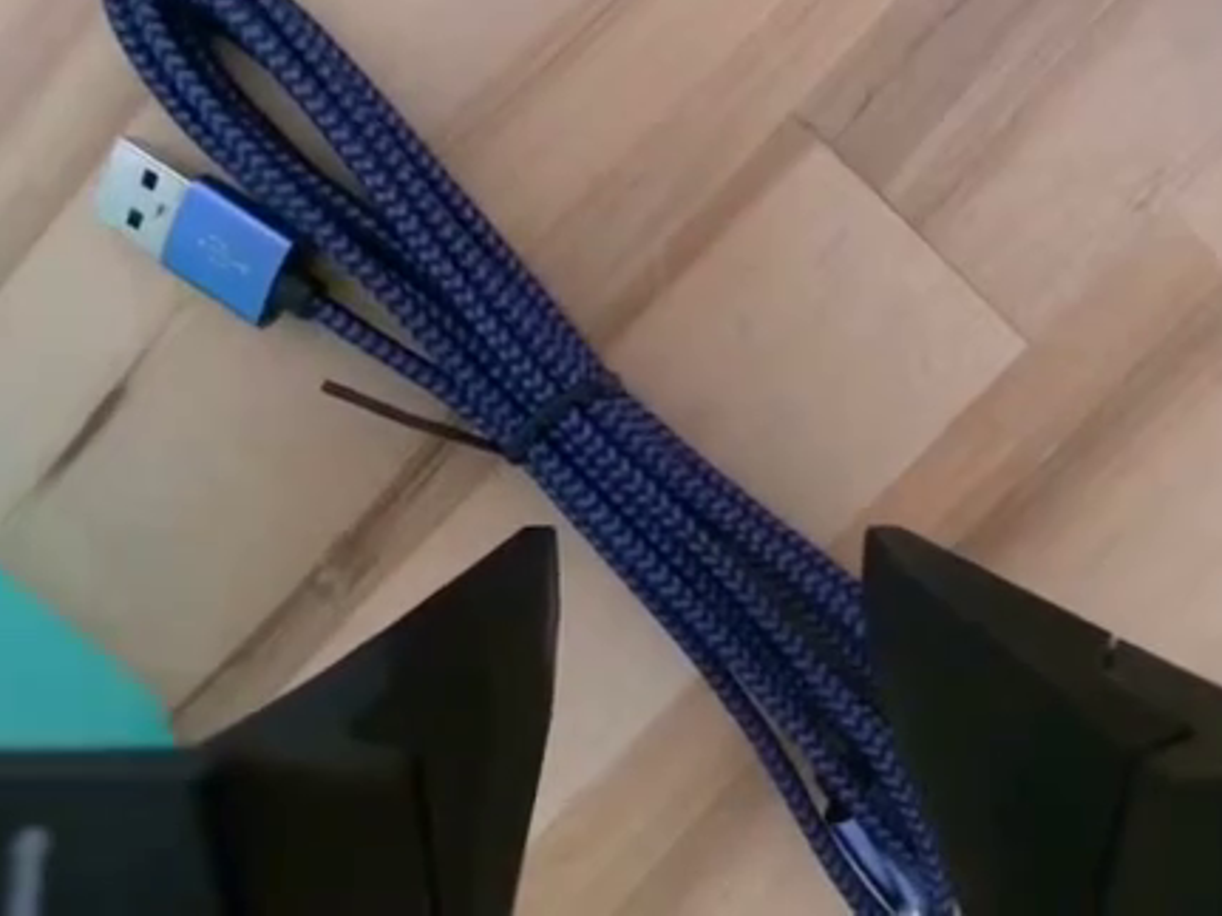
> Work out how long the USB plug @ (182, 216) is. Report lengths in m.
0.033 m
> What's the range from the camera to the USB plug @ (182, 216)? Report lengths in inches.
4.9 in
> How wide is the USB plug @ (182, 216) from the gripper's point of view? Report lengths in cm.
1.4 cm
